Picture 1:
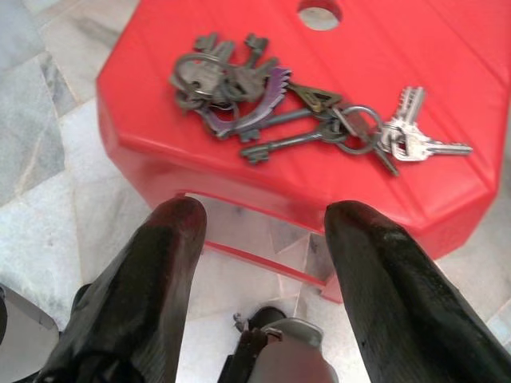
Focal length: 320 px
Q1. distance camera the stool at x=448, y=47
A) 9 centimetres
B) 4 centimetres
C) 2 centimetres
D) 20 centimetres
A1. D

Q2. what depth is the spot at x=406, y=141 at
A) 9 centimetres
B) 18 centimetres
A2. B

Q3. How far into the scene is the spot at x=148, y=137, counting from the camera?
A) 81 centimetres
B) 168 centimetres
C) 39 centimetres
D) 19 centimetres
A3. D

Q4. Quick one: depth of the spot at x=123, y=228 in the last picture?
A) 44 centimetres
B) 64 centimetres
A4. B

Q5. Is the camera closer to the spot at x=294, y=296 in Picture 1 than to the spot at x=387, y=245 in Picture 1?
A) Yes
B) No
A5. B

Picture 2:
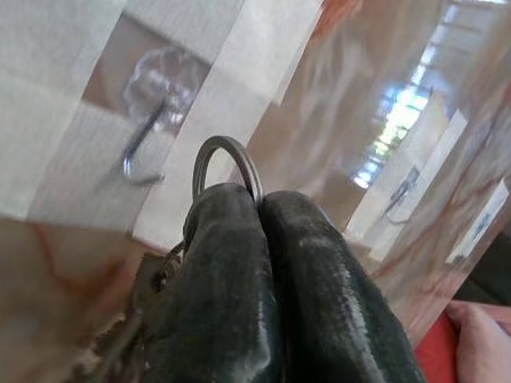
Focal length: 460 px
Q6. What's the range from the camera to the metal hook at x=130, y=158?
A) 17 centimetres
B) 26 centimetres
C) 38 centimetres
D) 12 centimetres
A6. D

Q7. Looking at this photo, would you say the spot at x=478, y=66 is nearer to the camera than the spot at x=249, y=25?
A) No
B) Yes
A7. A

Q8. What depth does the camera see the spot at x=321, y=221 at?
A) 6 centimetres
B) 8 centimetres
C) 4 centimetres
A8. B

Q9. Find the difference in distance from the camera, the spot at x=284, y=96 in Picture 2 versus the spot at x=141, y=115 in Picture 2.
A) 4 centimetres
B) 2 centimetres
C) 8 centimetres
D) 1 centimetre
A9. A

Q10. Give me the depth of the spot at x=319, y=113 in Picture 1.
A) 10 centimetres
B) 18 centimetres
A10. B

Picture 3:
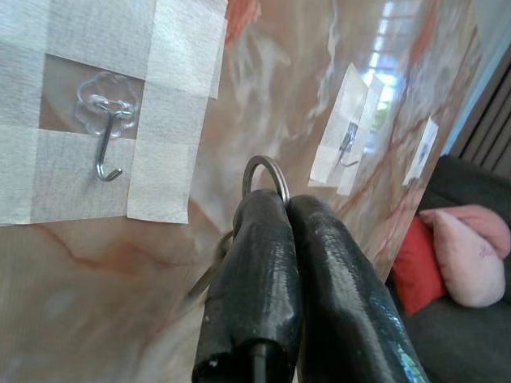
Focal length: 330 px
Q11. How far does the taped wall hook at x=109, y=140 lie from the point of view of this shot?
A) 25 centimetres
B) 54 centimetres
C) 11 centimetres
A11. C

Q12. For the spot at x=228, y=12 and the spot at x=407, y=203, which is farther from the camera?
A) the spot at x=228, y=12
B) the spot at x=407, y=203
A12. B

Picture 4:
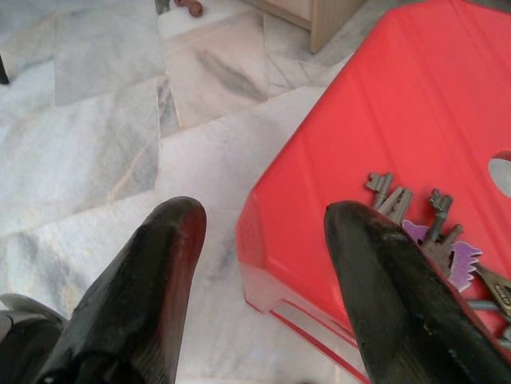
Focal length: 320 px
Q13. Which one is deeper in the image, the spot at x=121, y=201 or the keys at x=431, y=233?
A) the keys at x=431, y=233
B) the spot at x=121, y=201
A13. B

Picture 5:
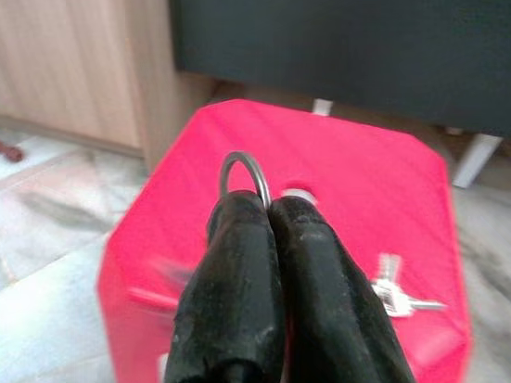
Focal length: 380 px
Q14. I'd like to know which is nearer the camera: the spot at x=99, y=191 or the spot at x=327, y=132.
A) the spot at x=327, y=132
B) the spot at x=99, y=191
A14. A

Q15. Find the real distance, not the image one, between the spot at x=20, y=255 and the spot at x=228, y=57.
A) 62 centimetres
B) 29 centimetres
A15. A

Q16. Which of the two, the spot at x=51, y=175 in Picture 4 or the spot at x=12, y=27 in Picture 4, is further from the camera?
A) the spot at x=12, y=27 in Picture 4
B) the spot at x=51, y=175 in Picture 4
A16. A

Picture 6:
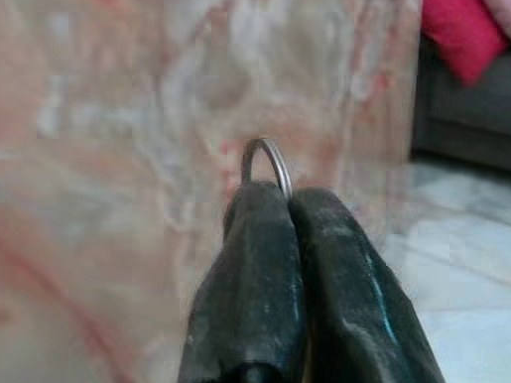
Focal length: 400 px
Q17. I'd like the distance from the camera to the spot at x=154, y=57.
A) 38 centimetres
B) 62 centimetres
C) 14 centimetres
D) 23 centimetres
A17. D

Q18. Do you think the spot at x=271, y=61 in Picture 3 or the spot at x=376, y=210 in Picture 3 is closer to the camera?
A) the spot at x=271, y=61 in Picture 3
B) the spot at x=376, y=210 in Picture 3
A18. A

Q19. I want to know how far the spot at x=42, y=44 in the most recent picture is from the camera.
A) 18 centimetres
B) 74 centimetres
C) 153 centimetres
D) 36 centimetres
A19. A

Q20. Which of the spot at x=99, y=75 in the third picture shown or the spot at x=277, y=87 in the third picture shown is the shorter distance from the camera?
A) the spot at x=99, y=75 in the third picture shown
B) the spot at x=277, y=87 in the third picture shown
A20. A

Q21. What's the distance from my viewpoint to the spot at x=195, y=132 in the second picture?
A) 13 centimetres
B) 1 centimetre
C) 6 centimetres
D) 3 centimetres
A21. A

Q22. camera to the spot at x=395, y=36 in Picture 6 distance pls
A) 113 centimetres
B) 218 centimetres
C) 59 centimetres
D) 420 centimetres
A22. C

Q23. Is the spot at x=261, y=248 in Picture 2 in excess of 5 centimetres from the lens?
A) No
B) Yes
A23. B

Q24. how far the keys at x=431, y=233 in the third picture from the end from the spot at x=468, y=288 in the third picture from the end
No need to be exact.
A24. 3 centimetres.

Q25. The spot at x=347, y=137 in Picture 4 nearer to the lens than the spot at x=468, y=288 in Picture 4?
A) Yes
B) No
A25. B

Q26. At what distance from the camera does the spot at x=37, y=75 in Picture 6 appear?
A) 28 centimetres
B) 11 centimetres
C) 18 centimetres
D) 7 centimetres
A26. C

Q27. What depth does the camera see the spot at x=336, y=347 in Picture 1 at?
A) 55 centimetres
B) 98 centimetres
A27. A

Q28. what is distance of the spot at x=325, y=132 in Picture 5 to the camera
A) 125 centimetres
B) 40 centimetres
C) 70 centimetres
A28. B

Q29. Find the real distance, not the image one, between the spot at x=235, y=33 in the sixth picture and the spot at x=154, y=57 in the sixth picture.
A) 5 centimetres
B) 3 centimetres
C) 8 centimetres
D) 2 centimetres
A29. C

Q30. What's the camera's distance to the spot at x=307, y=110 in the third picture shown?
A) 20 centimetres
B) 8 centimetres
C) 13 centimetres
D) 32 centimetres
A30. A

